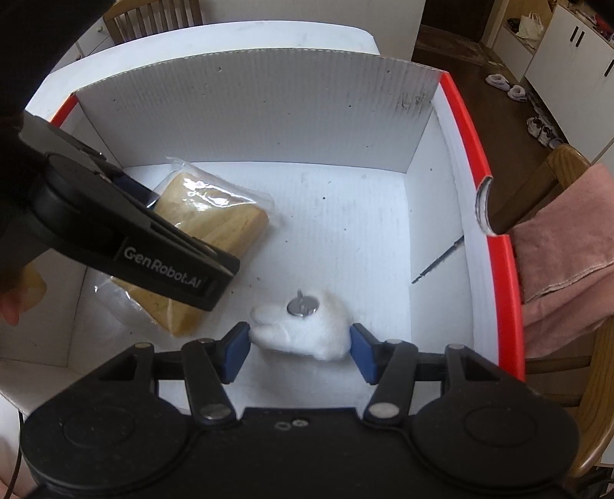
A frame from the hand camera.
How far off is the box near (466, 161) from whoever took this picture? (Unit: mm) 116 millimeters
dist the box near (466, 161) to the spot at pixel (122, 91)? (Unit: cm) 23.4 centimeters
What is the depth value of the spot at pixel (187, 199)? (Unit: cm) 19.4 centimeters
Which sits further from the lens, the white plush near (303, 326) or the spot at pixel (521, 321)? The white plush near (303, 326)
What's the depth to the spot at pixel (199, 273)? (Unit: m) 0.112 meters
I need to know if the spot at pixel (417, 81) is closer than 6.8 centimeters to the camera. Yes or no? No
